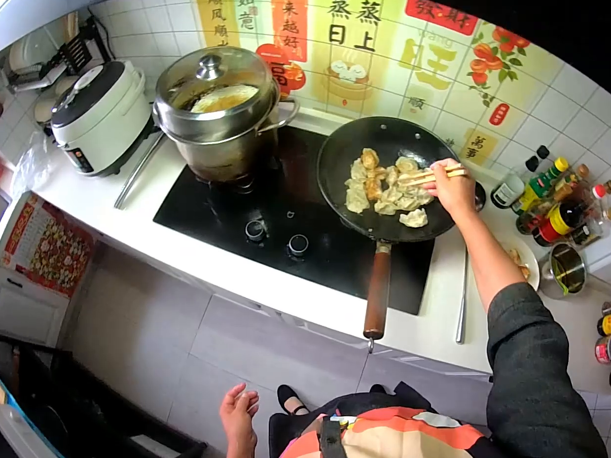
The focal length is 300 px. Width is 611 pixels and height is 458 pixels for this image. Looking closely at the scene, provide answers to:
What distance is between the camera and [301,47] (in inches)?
25.72

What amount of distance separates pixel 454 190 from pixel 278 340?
1.024 meters

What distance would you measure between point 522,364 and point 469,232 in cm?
21.3

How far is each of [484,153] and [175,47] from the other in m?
0.961

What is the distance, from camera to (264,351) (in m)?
1.225

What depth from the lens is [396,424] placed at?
0.907 ft

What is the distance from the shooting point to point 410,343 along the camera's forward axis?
585mm

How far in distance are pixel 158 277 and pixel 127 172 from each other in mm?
636

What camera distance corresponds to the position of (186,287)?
1.299 m

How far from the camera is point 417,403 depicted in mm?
462

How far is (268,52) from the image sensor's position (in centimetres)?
70.2

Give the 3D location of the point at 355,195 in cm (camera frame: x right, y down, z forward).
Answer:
(10.7, -7.3, 64.9)

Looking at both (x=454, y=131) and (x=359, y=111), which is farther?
(x=359, y=111)

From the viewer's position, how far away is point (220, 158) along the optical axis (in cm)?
57.2

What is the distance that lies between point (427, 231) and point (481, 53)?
0.410 m

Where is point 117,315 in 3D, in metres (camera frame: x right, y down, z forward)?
(-0.987, 0.419, 1.301)

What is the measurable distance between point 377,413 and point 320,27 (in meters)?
0.740

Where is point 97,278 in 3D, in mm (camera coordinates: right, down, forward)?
(-1135, 235, 1337)

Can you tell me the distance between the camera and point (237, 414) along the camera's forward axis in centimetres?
44.6
